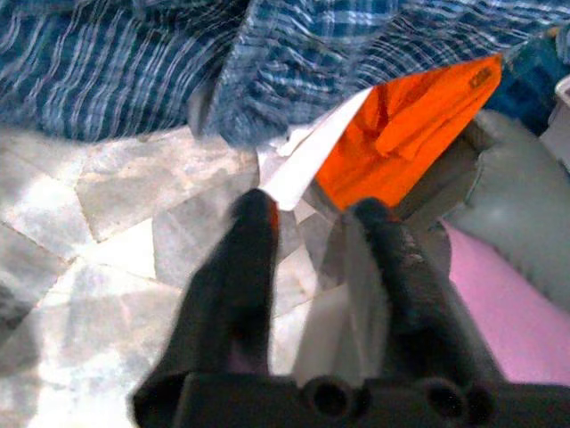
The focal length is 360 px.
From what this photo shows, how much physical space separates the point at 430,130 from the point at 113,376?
770 millimetres

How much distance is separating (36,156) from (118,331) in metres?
0.456

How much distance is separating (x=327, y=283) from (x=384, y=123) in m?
0.467

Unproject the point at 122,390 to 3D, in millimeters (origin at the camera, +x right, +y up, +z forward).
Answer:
(-311, -344, 681)

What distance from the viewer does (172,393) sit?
0.219 feet

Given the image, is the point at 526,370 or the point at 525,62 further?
the point at 525,62

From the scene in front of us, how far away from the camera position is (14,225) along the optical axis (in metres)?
0.745

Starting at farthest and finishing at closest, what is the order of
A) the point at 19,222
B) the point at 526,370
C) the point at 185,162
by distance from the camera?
the point at 185,162, the point at 19,222, the point at 526,370

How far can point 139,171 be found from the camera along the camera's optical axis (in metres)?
0.935

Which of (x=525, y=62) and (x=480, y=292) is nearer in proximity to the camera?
(x=480, y=292)

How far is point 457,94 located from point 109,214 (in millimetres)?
782

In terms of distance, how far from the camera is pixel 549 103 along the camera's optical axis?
0.890m

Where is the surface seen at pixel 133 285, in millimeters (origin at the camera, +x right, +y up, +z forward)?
(-334, -168, 784)

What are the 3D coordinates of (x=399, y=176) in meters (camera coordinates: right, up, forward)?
(0.243, 0.070, 0.778)

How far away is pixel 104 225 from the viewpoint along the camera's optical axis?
0.824 meters

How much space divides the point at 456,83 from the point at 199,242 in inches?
26.02

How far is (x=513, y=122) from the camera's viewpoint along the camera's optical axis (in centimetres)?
84.3

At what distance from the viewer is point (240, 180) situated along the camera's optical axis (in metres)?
1.066

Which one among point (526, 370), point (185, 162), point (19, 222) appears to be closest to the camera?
point (526, 370)

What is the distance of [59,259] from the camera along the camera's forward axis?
29.45 inches

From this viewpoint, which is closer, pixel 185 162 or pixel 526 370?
pixel 526 370

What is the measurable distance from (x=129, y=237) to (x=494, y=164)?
807 millimetres

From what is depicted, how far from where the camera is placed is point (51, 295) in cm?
71.0
